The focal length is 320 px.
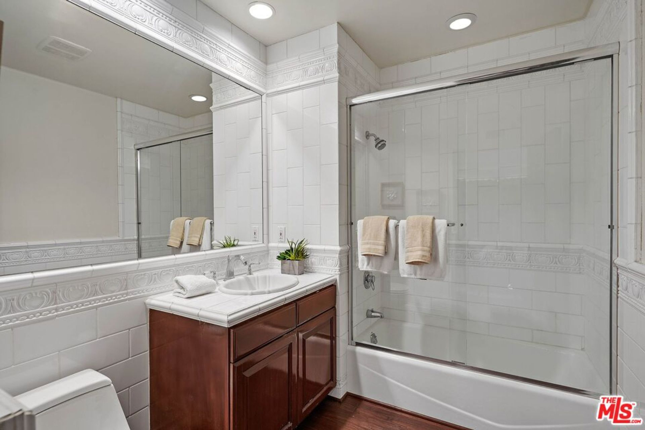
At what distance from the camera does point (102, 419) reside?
1207 mm

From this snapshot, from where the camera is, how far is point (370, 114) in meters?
2.17

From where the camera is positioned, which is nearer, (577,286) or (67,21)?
(67,21)

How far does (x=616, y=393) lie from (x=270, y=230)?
2111mm

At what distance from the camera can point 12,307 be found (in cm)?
114

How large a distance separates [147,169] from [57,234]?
1.58 ft

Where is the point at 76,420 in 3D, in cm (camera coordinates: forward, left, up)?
(114, 87, -73)

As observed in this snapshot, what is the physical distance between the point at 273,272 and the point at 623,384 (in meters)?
1.90

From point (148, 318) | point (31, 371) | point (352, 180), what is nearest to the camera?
point (31, 371)

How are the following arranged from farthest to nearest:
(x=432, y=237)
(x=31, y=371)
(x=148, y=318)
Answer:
1. (x=432, y=237)
2. (x=148, y=318)
3. (x=31, y=371)

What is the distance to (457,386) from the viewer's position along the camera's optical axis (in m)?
1.85

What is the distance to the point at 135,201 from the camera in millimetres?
1557

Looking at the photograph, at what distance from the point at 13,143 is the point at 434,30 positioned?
7.88 ft

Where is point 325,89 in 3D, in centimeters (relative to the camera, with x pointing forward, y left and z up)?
(214, -2, 83)

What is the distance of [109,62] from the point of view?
1476mm

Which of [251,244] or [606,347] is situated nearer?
[606,347]

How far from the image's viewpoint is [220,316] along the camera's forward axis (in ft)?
4.29

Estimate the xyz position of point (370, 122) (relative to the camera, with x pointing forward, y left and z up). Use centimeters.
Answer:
(218, -32, 62)

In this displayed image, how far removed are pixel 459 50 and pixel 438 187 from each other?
1266mm

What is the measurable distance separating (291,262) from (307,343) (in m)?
0.53

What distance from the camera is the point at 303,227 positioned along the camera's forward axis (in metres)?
2.22

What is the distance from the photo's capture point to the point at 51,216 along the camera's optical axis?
4.16ft
